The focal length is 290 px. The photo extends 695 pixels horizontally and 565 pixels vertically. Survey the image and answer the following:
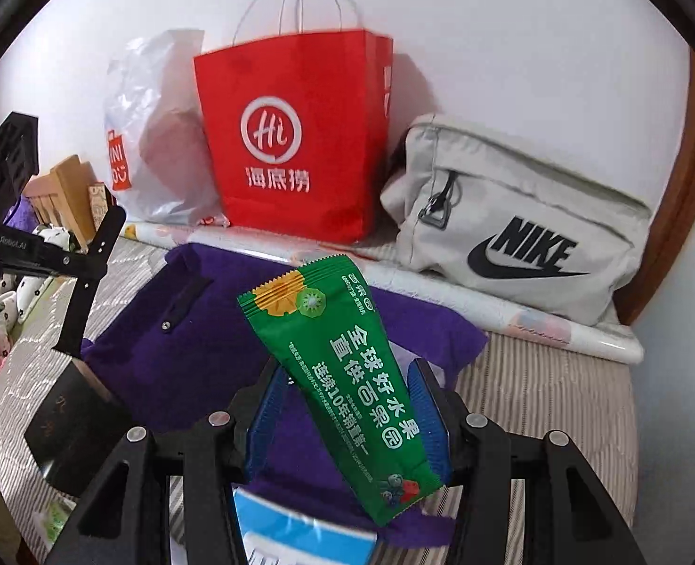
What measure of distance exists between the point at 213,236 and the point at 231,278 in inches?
2.86

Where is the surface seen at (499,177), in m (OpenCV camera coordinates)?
(0.152, -0.106, 0.250)

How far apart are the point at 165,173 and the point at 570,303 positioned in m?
0.552

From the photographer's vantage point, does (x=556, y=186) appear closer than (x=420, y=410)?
No

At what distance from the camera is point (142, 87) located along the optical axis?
26.1cm

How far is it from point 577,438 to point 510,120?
1.284ft

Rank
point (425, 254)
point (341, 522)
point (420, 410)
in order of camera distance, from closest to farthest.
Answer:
point (420, 410)
point (341, 522)
point (425, 254)

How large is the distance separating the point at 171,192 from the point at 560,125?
568 mm

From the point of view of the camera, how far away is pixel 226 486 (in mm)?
53

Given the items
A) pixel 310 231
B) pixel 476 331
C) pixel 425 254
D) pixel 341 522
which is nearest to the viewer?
pixel 341 522

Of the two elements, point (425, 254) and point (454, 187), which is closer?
point (454, 187)

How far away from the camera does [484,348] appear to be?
276 millimetres

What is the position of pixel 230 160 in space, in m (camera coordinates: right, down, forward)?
(-0.158, -0.166, 0.348)

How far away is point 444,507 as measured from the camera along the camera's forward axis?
166 mm

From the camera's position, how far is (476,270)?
0.285 m

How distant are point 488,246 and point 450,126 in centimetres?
13.1

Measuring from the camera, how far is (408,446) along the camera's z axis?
0.355 ft

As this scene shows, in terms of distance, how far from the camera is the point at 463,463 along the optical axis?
0.209ft

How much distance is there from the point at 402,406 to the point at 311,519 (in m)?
0.094

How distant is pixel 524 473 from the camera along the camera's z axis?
6.1 centimetres

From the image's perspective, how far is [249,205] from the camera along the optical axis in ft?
1.280

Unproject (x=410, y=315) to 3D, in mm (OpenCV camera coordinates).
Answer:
(59, 31, 268)

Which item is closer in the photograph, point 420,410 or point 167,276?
point 420,410
